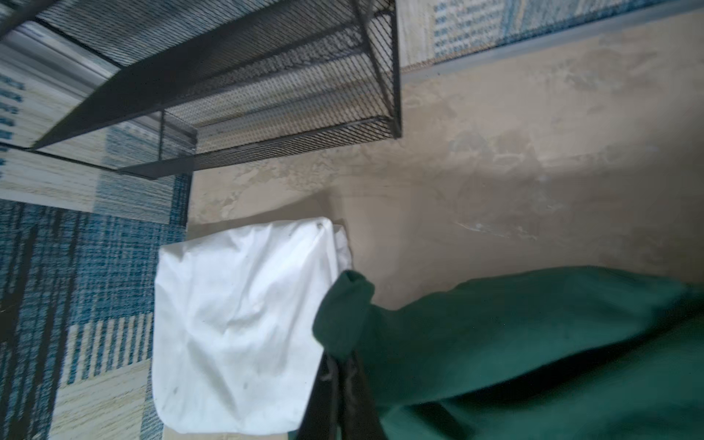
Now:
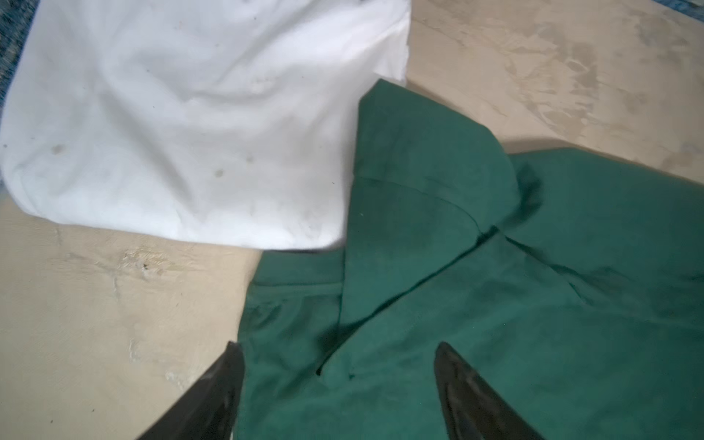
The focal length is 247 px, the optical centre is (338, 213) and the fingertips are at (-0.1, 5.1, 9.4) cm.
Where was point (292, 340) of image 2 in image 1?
out of view
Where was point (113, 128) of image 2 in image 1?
[194, 367]
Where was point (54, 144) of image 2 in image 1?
[173, 388]
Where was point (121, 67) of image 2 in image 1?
[192, 323]
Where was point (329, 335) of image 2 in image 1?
out of view
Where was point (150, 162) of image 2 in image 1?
[212, 387]
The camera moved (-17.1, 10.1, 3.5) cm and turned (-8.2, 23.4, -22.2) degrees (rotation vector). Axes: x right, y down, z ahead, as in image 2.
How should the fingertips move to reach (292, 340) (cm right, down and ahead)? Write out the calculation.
Match in image 1: out of view, so can't triangulate
Depth by eye ~ 20.2 cm
Right of the camera ~ -3.8 cm
Down from the camera ~ 9.8 cm
Offset = (right, down, depth) - fingertips = (-3.8, 9.8, 20.2) - (-0.1, 5.1, 9.4) = (-3.7, 4.7, 10.8) cm
Between the fingers? no
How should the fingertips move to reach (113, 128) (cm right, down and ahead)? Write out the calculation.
Match in image 1: (194, 367)
Lens distortion: small
Corrected for the turn = (194, 367) rotated by (8.2, -23.4, 22.2) degrees = (-47, 270)
Parallax in x = -47 - 113 = -160 px
Pixels from centre = -47 - 338 = -385 px
Depth = (focal length * move right - pixels from centre * move ahead) / parallax = (247 * (-17.1) - (-385) * 3.5) / (-160) = (-4223.7 - (-1347.5)) / (-160) = -2876.2 / (-160) = 18.0 cm
Right of the camera ~ -16.5 cm
Down from the camera ~ -5.8 cm
Offset = (right, down, depth) - fingertips = (-16.5, -5.8, 18.0) - (-0.1, 5.1, 9.4) = (-16.4, -10.9, 8.6) cm
Between the fingers? no
